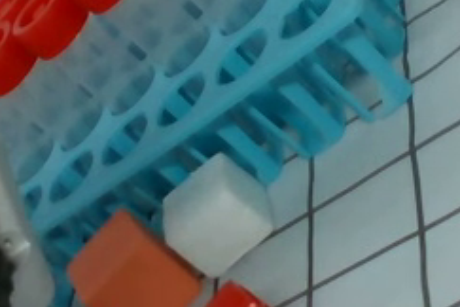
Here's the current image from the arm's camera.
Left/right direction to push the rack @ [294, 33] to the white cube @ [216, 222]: left.
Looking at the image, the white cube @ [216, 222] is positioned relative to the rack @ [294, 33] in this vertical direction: down.
